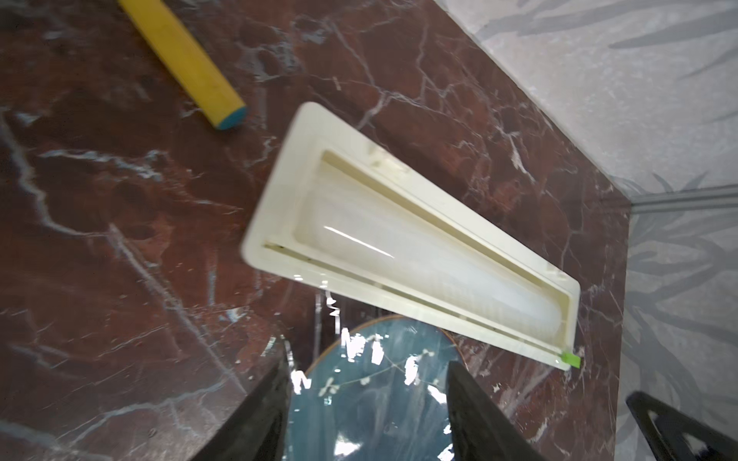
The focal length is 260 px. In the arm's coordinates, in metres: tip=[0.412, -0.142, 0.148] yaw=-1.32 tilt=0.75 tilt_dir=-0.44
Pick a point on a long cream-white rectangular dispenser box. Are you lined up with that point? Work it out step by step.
Long cream-white rectangular dispenser box: pixel (399, 239)
Going straight down, the gripper lands at: (283, 309)
Gap right in the picture ≈ 0.062 m
Gap up in the picture ≈ 0.051 m
Picture right, in the arm's axes = (cos(yaw), sin(yaw)) = (cos(-1.32), sin(-1.32)) = (0.248, -0.969)
Picture up, in the arm's axes = (-sin(yaw), cos(yaw)) = (0.969, 0.248)
Move = gap right × picture right + gap up × picture up = 0.062 × (0.248, -0.969) + 0.051 × (0.969, 0.248) = (0.065, -0.047) m
Goal = tip + move = (0.412, -0.142) + (0.065, -0.047) = (0.477, -0.189) m
Length of the move = √(0.065² + (-0.047)²) = 0.080 m
Lined up (within 0.02 m)? 0.080 ≥ 0.02, so no
